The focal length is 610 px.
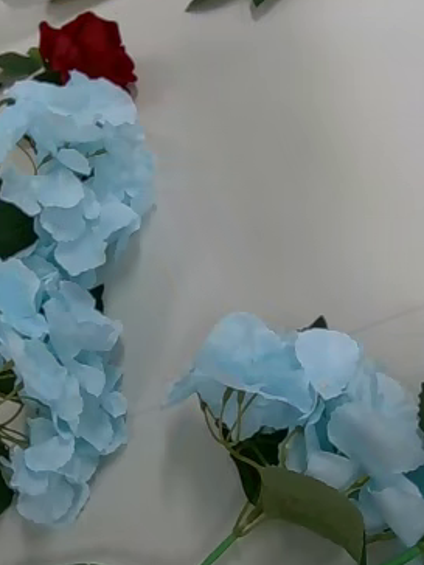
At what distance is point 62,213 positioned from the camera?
41.1 centimetres

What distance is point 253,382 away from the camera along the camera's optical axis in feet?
0.952

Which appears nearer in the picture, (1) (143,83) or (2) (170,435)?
(2) (170,435)

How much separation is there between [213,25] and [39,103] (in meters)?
0.228

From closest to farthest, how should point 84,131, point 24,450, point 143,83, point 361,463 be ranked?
point 361,463 → point 24,450 → point 84,131 → point 143,83

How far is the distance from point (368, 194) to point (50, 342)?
231mm

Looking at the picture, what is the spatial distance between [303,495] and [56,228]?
24.2 cm

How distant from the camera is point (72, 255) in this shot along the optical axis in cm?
41.4

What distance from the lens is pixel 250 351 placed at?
0.299m

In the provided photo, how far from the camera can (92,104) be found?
443 millimetres

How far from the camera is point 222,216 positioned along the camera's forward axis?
17.86 inches

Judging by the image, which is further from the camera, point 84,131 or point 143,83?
point 143,83

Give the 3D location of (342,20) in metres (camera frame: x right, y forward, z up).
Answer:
(0.111, 0.522, 0.223)

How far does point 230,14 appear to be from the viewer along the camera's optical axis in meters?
0.580

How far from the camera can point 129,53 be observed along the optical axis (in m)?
0.602

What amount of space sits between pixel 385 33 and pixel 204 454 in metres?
0.364

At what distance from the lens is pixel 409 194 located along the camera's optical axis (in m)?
0.408

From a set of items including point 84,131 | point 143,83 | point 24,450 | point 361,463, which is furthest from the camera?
point 143,83

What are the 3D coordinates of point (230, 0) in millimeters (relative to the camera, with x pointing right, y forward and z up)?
(18, 592, 270)

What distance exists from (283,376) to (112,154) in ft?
0.789

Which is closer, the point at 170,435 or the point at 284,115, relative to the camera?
the point at 170,435

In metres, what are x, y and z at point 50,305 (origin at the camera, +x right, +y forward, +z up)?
(-0.097, 0.369, -0.014)

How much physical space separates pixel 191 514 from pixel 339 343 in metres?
0.137
